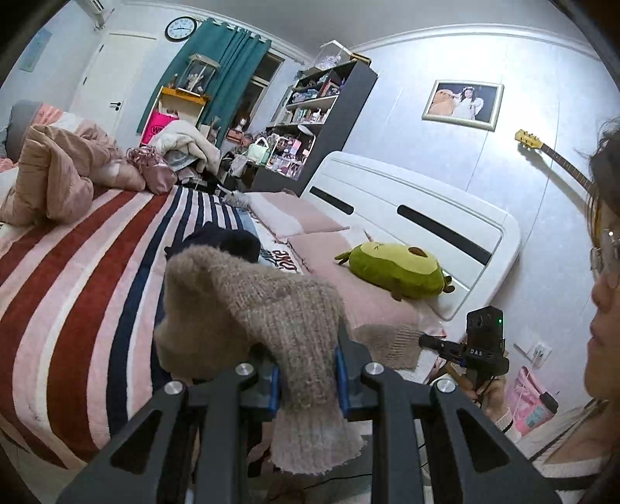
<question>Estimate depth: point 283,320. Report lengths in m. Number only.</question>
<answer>0.088</answer>
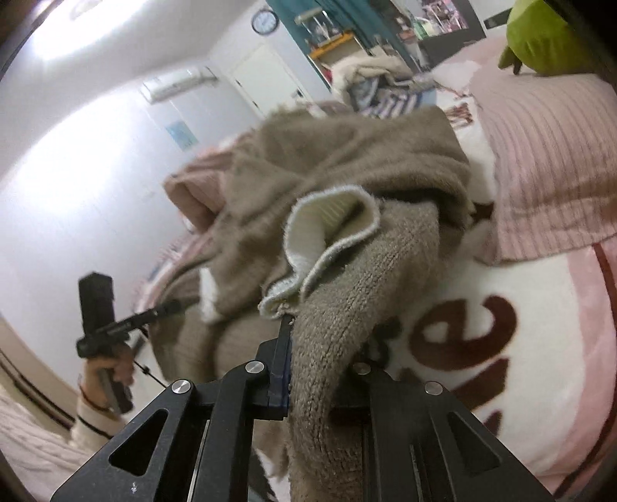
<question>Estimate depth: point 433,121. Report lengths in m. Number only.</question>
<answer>0.207</answer>
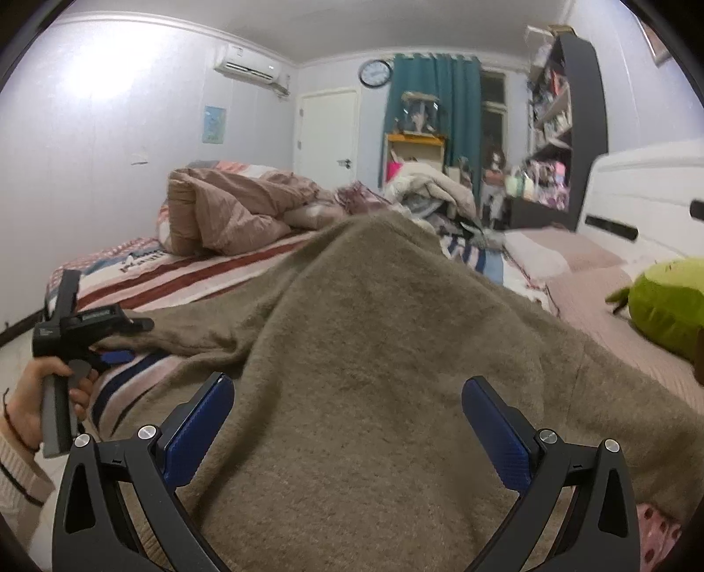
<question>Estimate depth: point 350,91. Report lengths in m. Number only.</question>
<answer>2.687</answer>
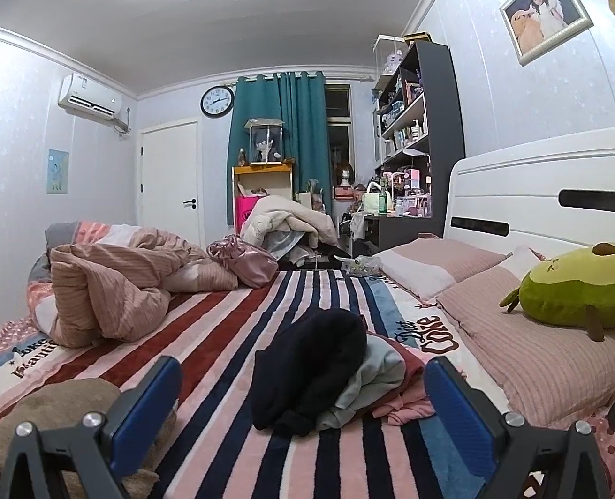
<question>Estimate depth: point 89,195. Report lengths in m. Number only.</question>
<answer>2.310</answer>
